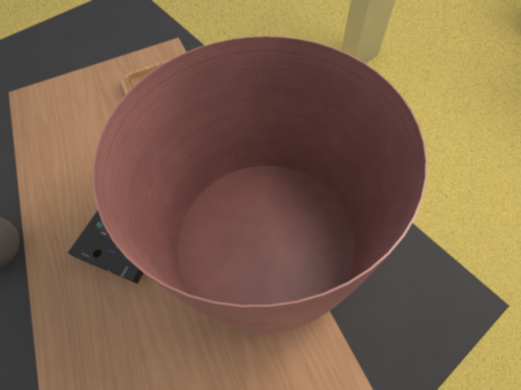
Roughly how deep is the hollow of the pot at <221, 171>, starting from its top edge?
180 mm
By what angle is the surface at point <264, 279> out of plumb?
90 degrees
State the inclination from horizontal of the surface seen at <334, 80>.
90 degrees
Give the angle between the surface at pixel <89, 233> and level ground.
0 degrees
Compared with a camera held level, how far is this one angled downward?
61 degrees
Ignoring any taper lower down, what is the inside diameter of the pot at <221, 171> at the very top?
217 mm
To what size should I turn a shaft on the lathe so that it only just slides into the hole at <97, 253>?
10 mm
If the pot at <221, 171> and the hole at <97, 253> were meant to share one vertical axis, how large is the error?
190 mm
